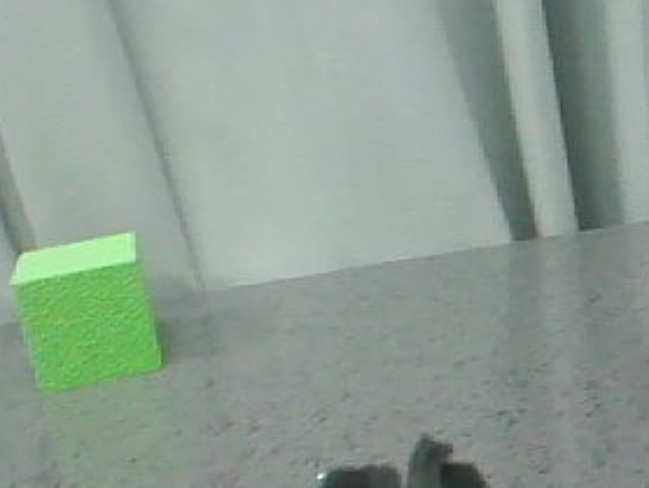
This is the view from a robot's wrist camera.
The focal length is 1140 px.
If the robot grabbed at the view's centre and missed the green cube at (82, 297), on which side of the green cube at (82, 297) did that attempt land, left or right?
Right

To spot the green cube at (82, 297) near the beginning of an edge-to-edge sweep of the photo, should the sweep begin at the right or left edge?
Left

